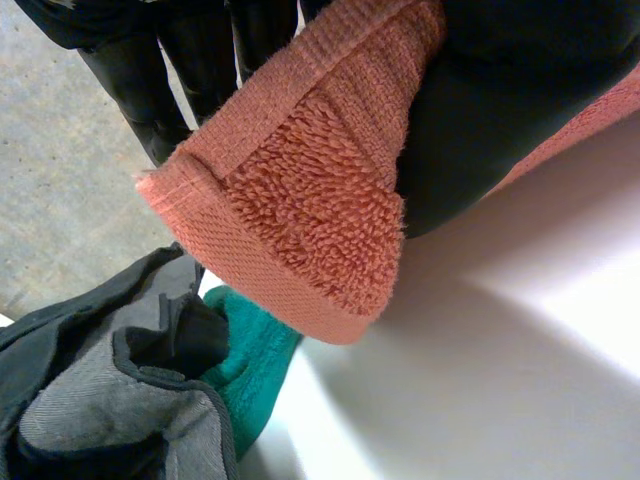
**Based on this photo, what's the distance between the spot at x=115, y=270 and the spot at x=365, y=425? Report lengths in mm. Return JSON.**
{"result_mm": 497}

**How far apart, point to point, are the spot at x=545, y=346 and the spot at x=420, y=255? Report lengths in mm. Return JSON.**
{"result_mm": 88}

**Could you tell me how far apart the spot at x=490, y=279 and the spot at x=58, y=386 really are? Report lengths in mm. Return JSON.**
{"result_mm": 173}

